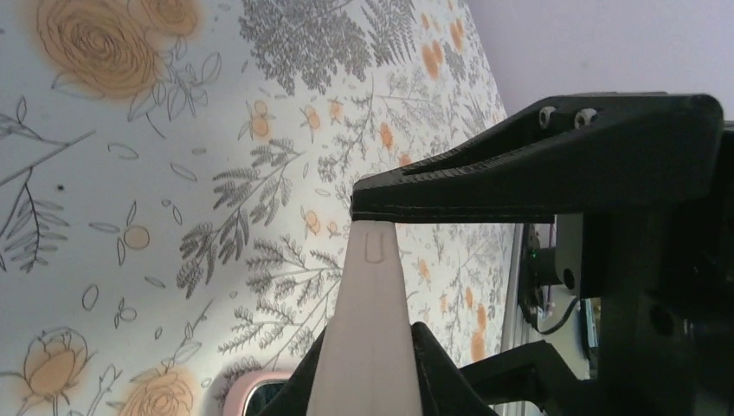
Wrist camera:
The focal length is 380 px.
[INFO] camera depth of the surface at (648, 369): 10.8 centimetres
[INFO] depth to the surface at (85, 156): 13.4 centimetres
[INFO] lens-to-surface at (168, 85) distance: 16.6 centimetres
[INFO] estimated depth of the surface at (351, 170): 27.0 centimetres
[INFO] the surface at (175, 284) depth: 15.2 centimetres
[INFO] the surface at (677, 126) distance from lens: 7.6 centimetres
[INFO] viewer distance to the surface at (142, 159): 15.0 centimetres
